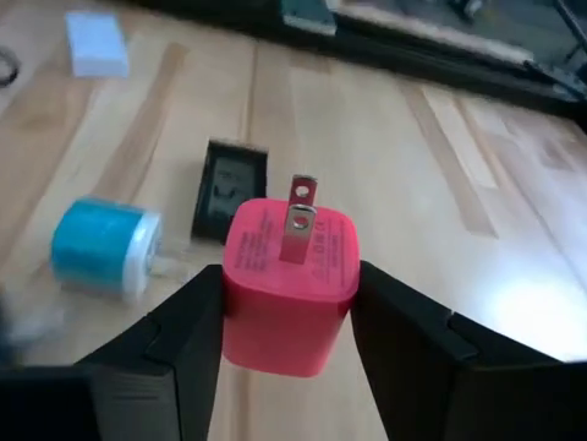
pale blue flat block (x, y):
[97, 45]
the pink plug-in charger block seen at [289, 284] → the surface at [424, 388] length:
1.4 inches
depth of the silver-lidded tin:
silver-lidded tin not found
